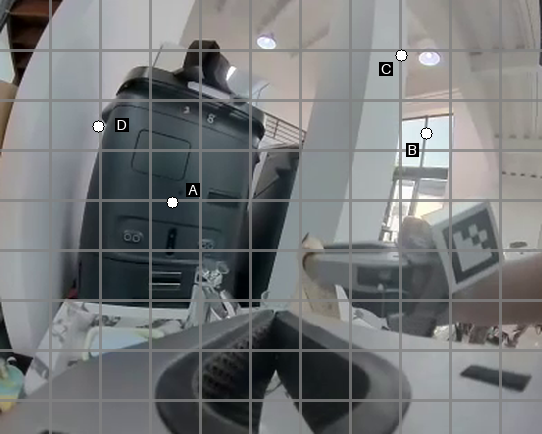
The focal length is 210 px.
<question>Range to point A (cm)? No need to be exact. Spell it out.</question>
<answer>Fifty-nine centimetres</answer>
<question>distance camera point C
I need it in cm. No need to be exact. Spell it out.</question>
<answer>Fifty-three centimetres</answer>
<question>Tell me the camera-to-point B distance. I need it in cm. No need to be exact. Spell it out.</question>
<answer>Four hundred sixty-one centimetres</answer>
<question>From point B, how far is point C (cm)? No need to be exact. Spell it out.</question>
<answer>Five hundred eighty-two centimetres</answer>
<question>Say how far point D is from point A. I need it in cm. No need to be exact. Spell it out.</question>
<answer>Fifty-nine centimetres</answer>
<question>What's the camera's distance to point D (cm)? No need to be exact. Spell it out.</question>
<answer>Seventy-one centimetres</answer>
